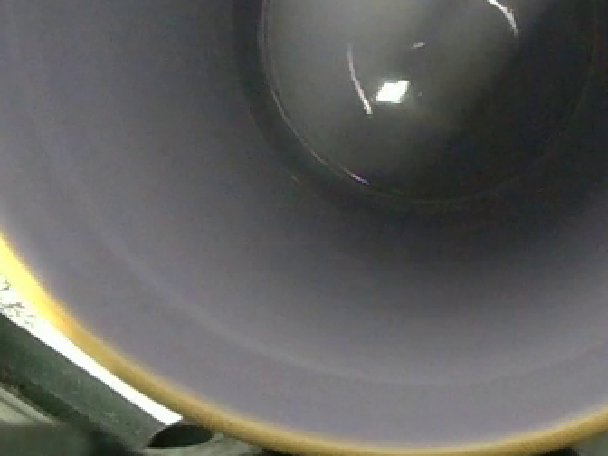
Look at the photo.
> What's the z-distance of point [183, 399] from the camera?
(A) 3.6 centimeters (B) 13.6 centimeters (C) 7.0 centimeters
C
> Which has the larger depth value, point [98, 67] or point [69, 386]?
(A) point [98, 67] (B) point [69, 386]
B
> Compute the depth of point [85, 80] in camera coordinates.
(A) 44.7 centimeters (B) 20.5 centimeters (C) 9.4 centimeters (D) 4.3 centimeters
C
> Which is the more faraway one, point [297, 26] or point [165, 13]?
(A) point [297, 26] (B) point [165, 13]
A
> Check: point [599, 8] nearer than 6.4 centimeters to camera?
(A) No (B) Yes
A
